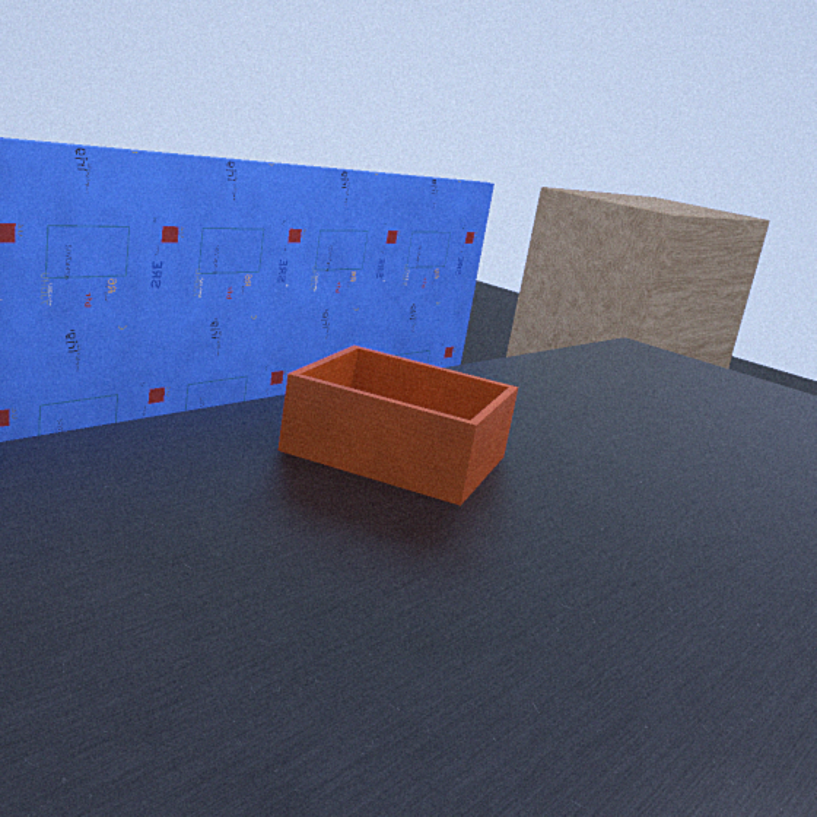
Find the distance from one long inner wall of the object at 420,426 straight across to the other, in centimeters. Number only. 13
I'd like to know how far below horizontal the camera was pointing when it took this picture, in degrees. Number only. 18
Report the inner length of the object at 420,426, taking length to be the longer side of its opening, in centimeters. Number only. 16
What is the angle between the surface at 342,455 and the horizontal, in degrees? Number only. 90
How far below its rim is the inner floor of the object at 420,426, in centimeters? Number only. 6
